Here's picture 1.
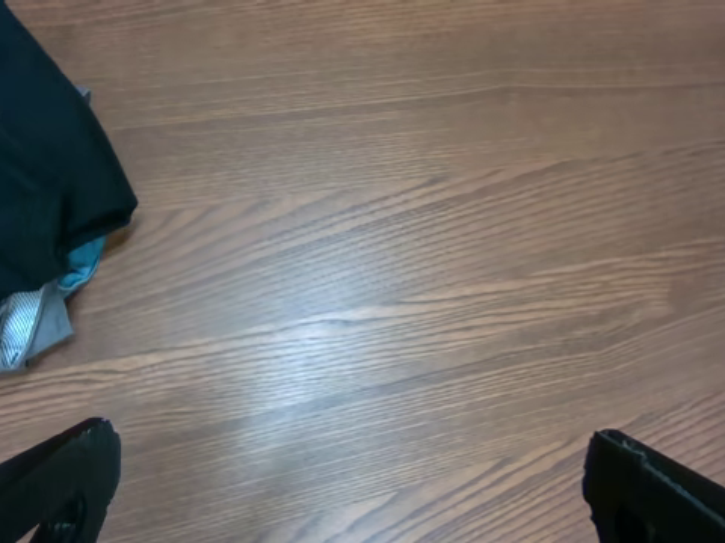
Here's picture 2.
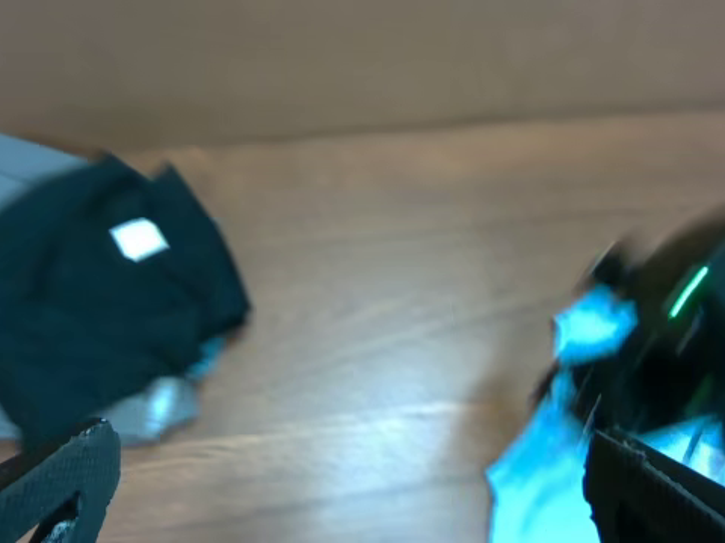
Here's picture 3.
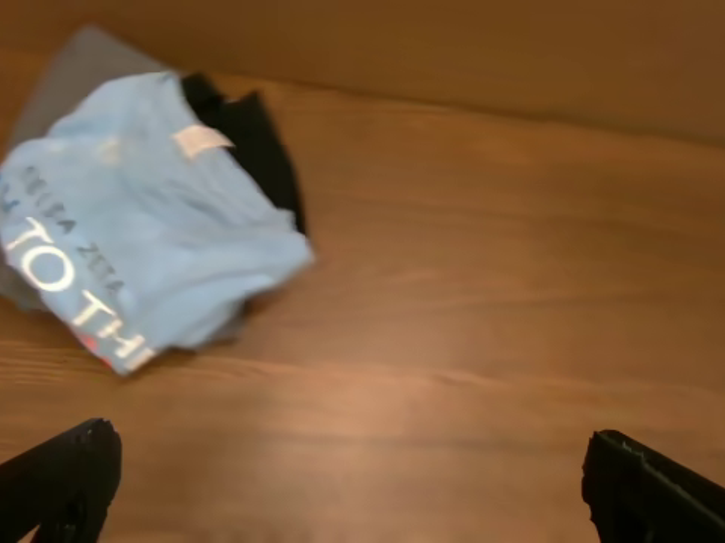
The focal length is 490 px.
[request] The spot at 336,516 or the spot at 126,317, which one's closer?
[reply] spot at 126,317
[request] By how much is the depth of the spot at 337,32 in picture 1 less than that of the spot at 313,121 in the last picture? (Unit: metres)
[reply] 0.102
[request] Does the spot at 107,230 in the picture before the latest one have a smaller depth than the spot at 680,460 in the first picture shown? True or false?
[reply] true
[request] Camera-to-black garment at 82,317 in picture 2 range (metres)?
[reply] 0.399
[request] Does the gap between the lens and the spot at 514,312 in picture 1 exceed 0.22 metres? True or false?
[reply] true
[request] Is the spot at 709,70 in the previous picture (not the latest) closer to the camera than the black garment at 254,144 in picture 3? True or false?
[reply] false
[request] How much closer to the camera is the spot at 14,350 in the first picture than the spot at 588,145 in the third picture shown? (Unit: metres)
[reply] 0.389
